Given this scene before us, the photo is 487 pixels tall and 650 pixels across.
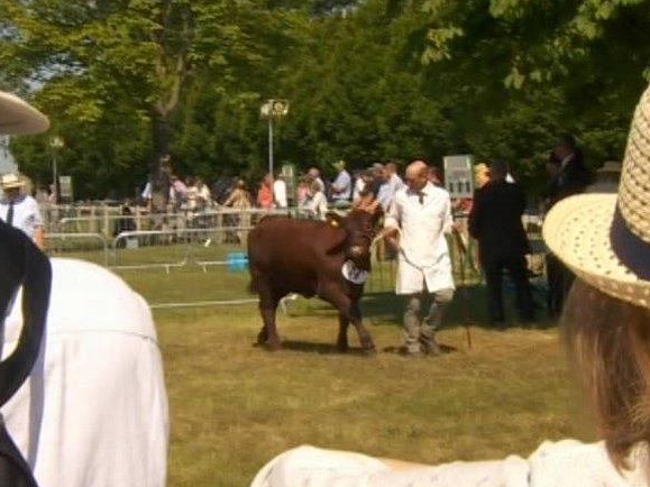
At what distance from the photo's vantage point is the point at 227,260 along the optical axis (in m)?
28.4

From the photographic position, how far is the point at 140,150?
68.2 metres

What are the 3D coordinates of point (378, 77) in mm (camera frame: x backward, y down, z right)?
(-56915, -5943, 1935)

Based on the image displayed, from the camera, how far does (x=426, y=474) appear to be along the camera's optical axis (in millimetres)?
1964

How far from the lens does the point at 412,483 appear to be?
6.38 feet

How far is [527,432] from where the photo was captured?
36.2 ft

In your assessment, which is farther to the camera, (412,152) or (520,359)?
(412,152)

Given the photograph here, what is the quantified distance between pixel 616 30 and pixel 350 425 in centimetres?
638

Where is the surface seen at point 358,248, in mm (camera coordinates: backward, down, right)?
(-15264, 49, 325)

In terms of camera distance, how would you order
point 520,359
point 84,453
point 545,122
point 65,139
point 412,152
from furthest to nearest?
1. point 65,139
2. point 412,152
3. point 545,122
4. point 520,359
5. point 84,453

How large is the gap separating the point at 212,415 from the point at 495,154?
3414cm

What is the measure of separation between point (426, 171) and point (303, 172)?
44044mm

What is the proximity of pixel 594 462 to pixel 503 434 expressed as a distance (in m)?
9.17

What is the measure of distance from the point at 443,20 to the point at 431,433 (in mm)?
6559

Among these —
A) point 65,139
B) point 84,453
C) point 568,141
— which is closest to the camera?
point 84,453

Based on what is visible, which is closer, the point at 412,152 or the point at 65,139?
the point at 412,152

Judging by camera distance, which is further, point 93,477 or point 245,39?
point 245,39

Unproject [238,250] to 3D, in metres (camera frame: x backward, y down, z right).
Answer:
(-28.85, 0.13, -1.57)

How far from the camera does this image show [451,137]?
51.4 metres

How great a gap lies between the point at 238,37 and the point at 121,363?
44.5 meters

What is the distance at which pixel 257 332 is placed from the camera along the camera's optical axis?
17965 mm

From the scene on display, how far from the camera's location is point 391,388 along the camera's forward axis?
13.3 m

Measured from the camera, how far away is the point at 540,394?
12.7 m
